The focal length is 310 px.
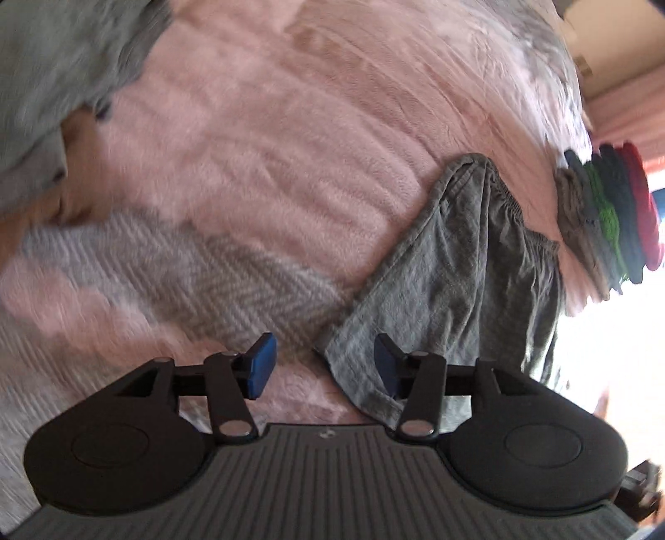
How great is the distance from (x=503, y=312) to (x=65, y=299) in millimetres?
388

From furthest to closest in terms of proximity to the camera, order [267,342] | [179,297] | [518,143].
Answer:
[518,143] > [179,297] > [267,342]

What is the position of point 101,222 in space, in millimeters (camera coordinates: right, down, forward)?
(-139, -24, 151)

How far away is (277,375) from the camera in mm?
169

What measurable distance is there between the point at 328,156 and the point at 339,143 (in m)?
0.019

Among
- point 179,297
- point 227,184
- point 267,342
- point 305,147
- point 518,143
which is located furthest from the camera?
point 518,143

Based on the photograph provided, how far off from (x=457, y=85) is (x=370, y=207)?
0.303 m

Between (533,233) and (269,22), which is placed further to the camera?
(533,233)

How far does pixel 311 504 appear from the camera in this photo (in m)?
0.039

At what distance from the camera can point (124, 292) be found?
151 mm

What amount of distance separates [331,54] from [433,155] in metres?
0.153

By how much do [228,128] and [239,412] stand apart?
195mm

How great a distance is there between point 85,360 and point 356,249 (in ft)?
0.631

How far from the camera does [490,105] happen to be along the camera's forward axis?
416 millimetres

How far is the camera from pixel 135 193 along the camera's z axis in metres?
0.163

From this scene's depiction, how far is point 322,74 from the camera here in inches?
10.14

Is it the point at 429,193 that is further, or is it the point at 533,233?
the point at 533,233

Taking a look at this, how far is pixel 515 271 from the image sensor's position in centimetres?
30.8

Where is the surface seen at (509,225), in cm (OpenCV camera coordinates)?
(23.0, -4.4, 33.8)

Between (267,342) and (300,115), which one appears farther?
(300,115)

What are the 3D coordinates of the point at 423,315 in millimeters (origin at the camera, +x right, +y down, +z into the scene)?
(74, 42, 225)

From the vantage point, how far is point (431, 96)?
327 mm

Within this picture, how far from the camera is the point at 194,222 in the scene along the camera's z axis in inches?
7.03
